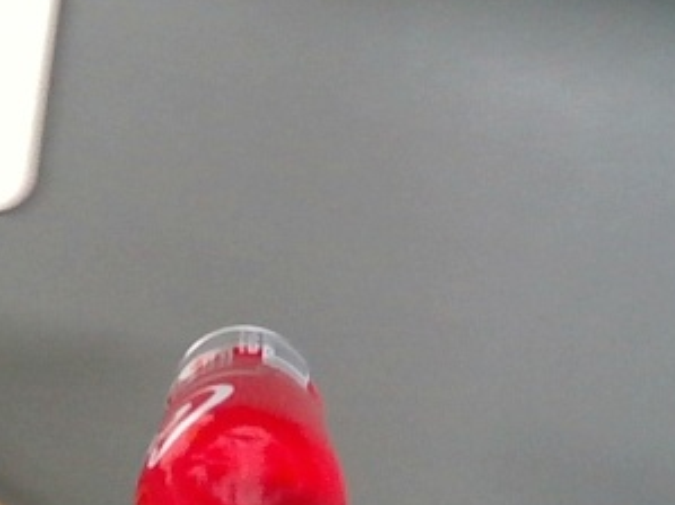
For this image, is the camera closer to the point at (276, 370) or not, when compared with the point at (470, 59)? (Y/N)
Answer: Y
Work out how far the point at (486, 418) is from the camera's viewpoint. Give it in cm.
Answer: 65.5 cm
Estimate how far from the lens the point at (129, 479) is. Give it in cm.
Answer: 64.7 cm
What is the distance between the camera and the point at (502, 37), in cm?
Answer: 62.2 cm
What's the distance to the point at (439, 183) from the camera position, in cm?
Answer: 63.2 cm
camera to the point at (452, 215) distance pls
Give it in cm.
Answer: 63.5 cm
